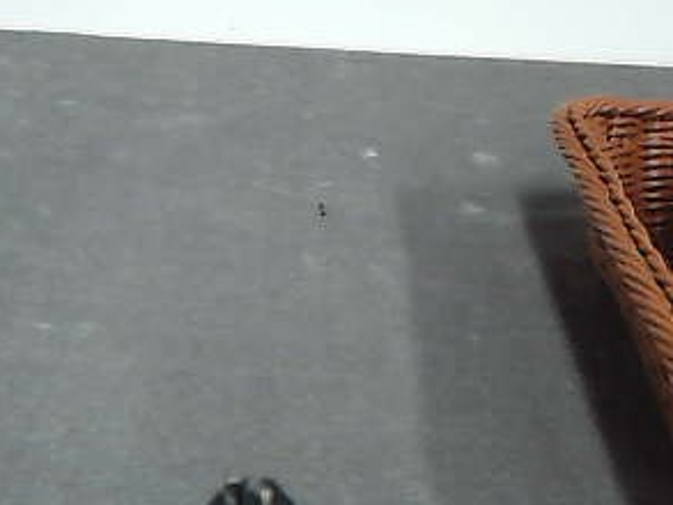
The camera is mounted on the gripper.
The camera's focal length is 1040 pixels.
depth of point column 1, row 255
In m, please. Use a full sentence.
Answer:
In this image, the depth of point column 1, row 255 is roughly 0.445 metres.
From where the camera stands, is point column 171, row 503 or point column 166, row 393 closer? Use a full sentence.
Answer:
Weighing point column 171, row 503 against point column 166, row 393 for camera distance, the nearer is point column 171, row 503.
Nearer to camera: point column 90, row 21, or point column 118, row 104? Use a full sentence.
Answer:
Point column 90, row 21 and point column 118, row 104 differ in depth, and the closer of them is point column 118, row 104.
